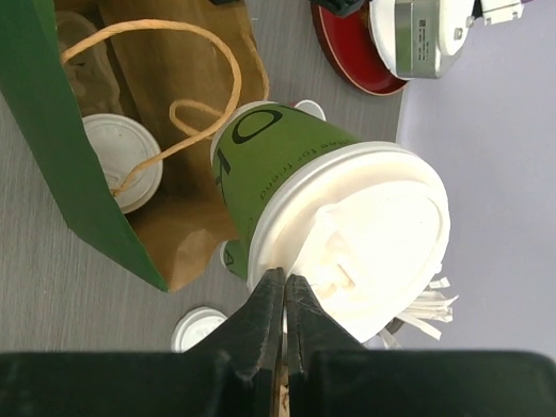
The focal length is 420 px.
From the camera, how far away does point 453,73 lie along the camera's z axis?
0.796m

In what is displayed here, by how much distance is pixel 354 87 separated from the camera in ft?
2.452

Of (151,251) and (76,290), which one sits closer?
(151,251)

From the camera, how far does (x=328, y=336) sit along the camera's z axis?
0.082 metres

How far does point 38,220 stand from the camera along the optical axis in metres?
0.463

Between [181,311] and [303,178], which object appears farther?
[181,311]

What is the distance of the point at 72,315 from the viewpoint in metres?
0.493

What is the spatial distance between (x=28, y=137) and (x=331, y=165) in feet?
1.274

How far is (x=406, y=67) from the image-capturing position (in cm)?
22.2

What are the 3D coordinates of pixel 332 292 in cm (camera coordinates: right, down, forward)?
(2.1, 3.3, 16.2)

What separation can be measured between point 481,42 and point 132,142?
2.228 ft

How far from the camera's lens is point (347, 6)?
0.715 ft

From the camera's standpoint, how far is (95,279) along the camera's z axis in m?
0.507

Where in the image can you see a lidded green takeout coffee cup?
(302, 172)

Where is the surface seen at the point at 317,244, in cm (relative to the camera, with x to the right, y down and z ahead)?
(1.4, 1.3, 14.6)

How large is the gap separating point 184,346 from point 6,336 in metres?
0.205

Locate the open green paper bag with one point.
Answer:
[22, 99]

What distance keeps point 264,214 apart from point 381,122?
70.9cm

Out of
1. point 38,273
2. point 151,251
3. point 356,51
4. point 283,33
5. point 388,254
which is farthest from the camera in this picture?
point 356,51

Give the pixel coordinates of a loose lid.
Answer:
[199,330]
